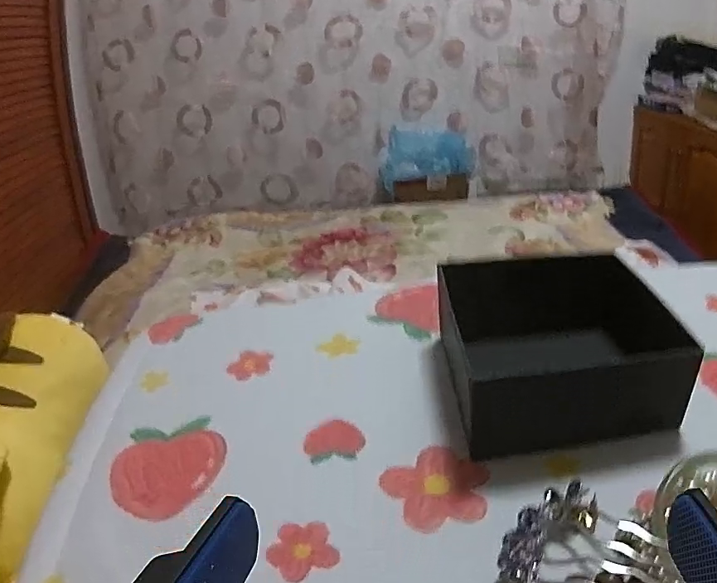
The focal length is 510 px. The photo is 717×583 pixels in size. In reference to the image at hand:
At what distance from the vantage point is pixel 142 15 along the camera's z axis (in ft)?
5.86

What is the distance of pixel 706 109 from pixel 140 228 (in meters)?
2.42

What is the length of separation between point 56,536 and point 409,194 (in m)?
1.85

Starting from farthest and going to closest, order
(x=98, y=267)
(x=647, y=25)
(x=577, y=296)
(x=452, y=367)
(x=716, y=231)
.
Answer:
(x=647, y=25) > (x=716, y=231) > (x=98, y=267) > (x=577, y=296) > (x=452, y=367)

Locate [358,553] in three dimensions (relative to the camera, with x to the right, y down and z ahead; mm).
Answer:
(-4, 118, 212)

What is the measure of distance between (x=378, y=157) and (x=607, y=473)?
2.03 meters

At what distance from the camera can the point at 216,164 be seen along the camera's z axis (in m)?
2.10

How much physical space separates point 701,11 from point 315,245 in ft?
6.91

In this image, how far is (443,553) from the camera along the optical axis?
0.670ft

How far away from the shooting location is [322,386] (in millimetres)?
326

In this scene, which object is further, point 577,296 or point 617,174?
point 617,174

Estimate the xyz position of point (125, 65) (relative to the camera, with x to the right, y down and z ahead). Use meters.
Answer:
(-1.033, -0.970, 1.874)

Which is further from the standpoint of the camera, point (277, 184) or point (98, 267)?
point (277, 184)

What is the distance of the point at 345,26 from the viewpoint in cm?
188.8

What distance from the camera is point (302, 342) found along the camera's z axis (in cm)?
37.6

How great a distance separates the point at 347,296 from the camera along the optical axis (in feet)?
1.41

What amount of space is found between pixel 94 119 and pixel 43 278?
1312mm

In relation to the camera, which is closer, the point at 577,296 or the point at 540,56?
the point at 577,296

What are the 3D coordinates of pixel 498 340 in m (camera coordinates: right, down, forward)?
(0.097, 0.033, 0.343)

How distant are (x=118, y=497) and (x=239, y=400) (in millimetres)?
104

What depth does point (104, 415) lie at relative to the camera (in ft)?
1.08

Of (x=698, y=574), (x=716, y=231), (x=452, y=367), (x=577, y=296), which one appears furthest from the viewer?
(x=716, y=231)

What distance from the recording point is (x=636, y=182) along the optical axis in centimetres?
213.6
